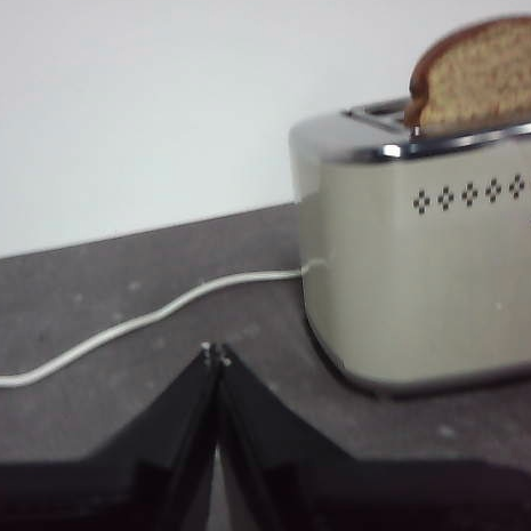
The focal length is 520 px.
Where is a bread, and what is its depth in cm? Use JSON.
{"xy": [498, 71], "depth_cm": 29.1}
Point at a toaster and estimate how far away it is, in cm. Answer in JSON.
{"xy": [437, 236], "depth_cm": 29.6}
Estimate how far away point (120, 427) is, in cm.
38.2
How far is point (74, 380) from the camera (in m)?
0.448
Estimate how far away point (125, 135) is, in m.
0.731
